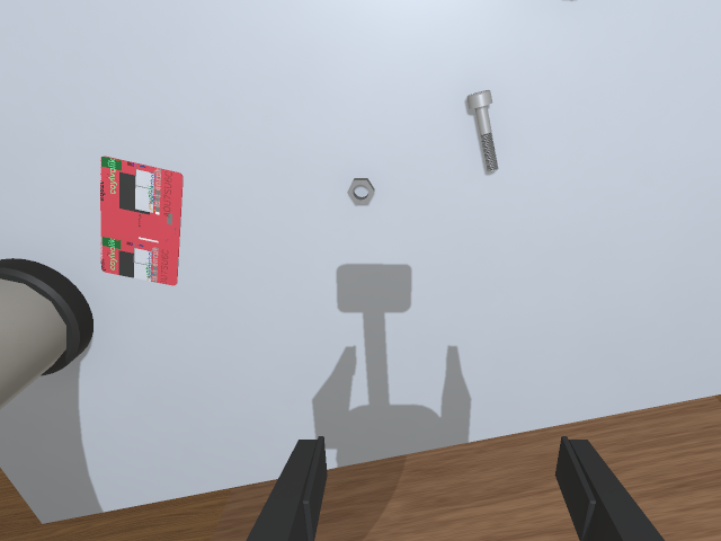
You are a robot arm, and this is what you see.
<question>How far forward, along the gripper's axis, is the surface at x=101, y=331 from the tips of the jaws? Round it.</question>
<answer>21 centimeters</answer>
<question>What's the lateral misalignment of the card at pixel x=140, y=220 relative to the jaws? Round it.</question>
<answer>left by 20 centimeters</answer>
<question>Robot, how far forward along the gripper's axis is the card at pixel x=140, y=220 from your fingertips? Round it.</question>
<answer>21 centimeters</answer>
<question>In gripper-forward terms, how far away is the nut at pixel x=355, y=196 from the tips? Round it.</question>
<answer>21 centimeters</answer>
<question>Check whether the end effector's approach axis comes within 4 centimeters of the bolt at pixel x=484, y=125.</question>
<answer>no</answer>
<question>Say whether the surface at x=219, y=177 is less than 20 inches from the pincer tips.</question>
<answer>yes</answer>
